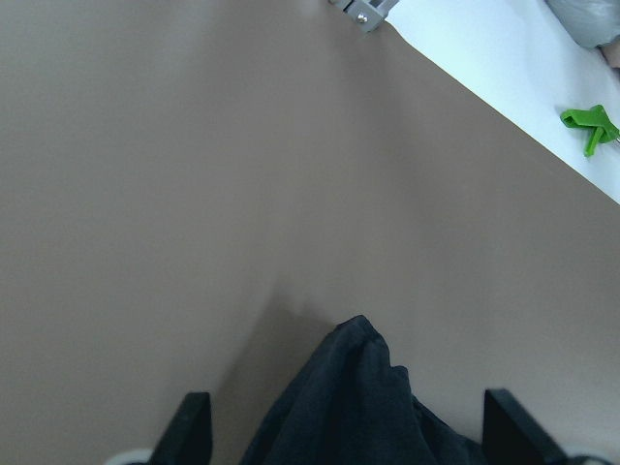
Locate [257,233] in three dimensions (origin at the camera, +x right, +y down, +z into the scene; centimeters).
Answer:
(-3.6, -0.1, 30.4)

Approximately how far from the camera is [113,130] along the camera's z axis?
10.75 inches

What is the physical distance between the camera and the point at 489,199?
475 millimetres

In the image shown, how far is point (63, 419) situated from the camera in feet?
0.68

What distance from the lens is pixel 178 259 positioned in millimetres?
266

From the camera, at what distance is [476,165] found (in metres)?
0.48

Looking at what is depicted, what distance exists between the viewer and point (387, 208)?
38.6cm

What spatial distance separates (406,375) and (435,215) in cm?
16.6

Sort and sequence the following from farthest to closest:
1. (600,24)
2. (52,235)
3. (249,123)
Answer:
(600,24), (249,123), (52,235)

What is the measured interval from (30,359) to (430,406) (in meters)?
0.27

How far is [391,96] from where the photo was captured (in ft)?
1.44

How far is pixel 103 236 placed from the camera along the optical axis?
0.25 metres

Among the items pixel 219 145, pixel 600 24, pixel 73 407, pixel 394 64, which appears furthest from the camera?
pixel 600 24

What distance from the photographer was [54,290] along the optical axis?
22.4 cm

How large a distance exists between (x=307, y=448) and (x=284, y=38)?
31.6cm

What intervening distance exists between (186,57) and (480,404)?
35.5cm

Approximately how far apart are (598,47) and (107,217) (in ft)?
3.80

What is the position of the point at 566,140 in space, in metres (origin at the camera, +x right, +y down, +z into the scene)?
(0.433, -0.159, 0.762)

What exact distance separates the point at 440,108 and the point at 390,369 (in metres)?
0.29

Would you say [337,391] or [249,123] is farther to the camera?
[249,123]

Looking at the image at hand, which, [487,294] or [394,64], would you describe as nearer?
[487,294]

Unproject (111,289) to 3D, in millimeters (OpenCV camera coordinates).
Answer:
(-105, 29, 239)
